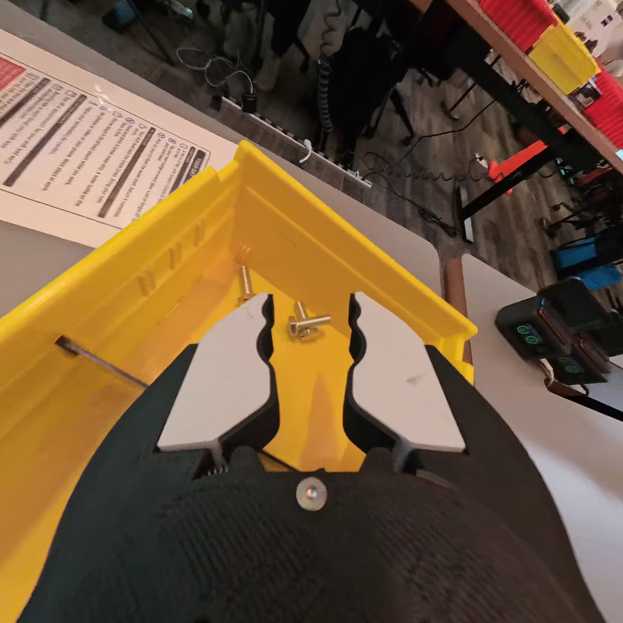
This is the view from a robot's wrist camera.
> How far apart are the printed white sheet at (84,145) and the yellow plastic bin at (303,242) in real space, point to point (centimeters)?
21 centimeters
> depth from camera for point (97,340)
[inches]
Roughly 5 inches.
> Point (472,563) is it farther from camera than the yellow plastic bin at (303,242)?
No
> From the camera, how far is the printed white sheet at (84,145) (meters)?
It's about 0.22 meters away.
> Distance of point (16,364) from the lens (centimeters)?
10 centimeters.
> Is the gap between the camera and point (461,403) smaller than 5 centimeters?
No
